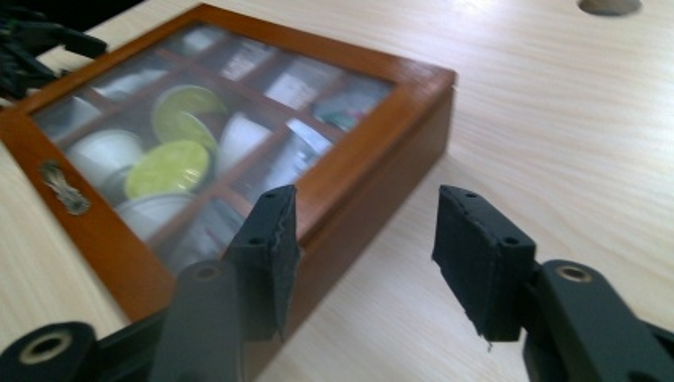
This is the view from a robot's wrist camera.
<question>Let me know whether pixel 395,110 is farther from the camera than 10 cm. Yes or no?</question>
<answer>Yes.</answer>
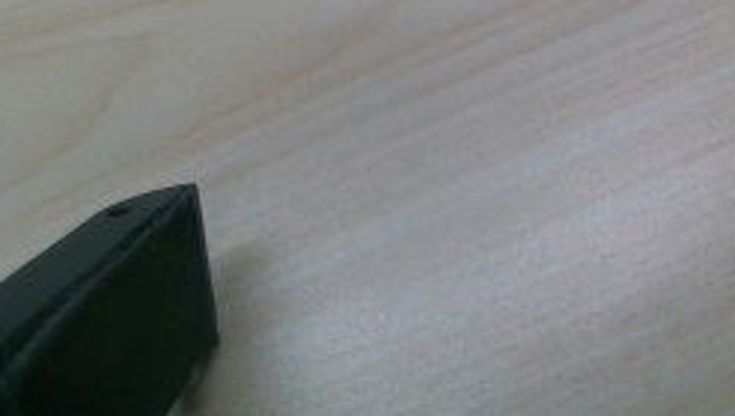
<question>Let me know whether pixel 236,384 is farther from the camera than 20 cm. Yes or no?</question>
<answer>No.</answer>
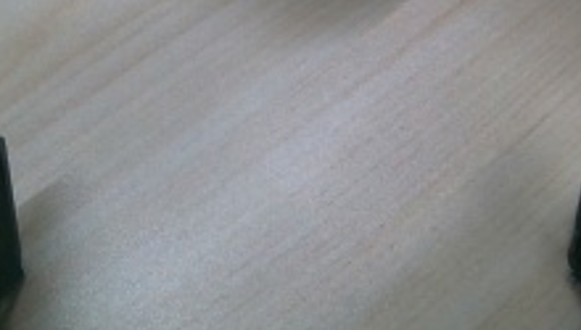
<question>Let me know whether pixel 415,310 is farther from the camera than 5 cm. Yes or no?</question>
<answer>Yes.</answer>
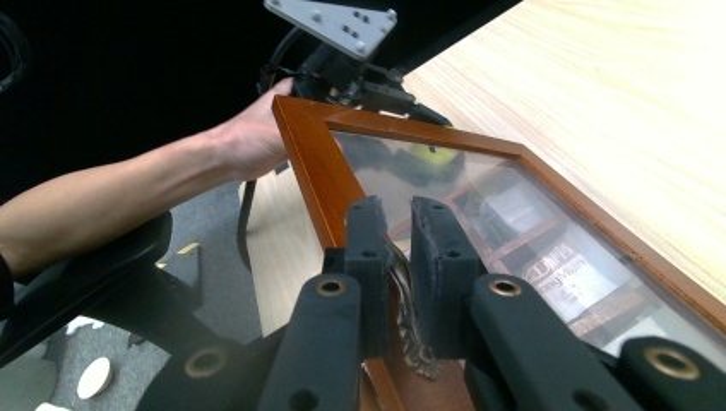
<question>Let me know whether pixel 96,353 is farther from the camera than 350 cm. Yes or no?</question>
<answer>No.</answer>
